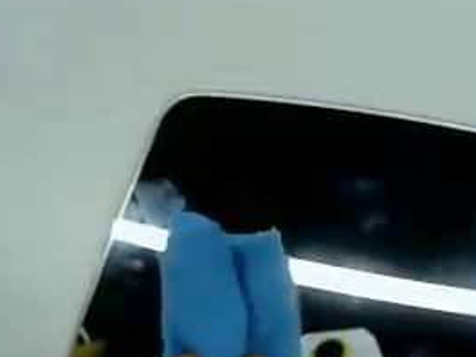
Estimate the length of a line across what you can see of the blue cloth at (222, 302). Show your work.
Actual span: about 4.4 cm
Edges: (161, 302), (298, 302)
Span in the image = 298 - 161 = 137 px
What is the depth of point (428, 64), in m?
0.157
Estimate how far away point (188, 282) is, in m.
0.113
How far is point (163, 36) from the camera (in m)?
0.222
